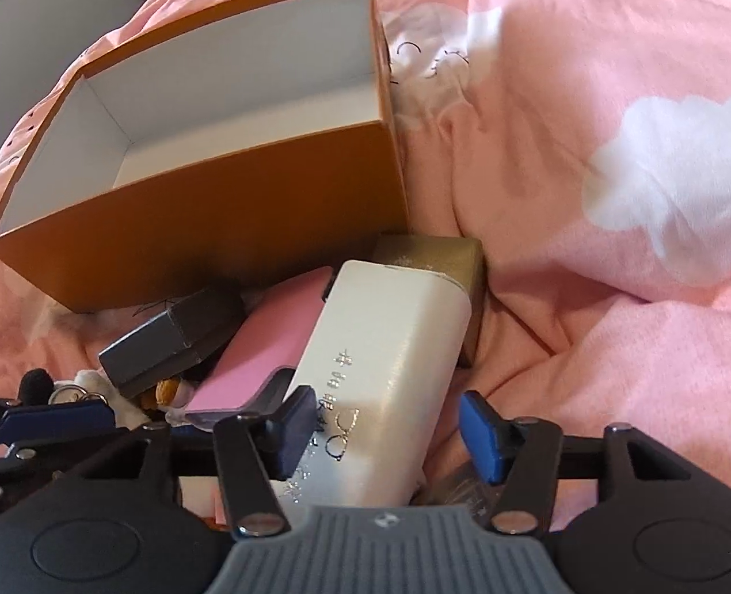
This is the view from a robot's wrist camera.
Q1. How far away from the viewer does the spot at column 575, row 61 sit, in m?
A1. about 0.224 m

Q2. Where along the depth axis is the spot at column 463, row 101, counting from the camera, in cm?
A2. about 32.0 cm

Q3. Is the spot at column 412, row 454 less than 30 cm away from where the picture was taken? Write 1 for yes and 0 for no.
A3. 1

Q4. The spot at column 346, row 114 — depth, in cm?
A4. about 34.6 cm

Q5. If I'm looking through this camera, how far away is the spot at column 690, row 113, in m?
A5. about 0.154 m

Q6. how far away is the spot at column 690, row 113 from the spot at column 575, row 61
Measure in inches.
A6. about 3.8 in

